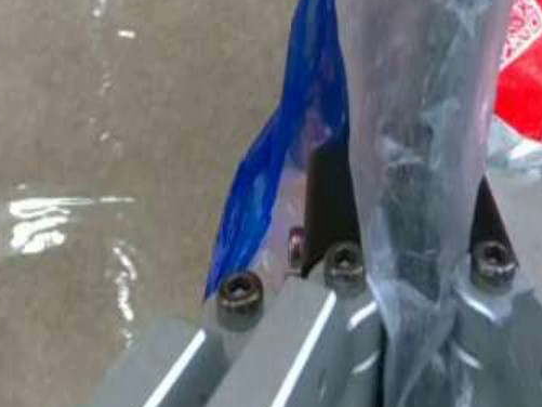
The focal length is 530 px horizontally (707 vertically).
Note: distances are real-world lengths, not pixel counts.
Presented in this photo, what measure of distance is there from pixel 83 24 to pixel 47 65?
0.124 feet

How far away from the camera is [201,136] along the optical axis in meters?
0.44

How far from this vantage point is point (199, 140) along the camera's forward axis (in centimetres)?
44.4

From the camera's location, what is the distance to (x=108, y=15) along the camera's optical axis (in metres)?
0.45

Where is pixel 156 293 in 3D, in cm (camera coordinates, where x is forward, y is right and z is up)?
(43.3, -8.7, -5.2)

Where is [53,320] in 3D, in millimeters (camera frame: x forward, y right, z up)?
(429, -162, -65)

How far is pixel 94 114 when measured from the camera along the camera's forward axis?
44.2 cm

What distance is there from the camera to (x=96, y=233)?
0.43m

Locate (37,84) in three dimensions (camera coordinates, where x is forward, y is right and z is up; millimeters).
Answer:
(442, -185, 72)

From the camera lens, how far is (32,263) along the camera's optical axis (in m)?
0.43

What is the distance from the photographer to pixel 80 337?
428mm

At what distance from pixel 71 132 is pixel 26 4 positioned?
9.0 cm

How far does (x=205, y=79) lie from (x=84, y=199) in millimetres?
118

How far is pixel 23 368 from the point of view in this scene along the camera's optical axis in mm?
425

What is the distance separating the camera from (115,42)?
44.7cm
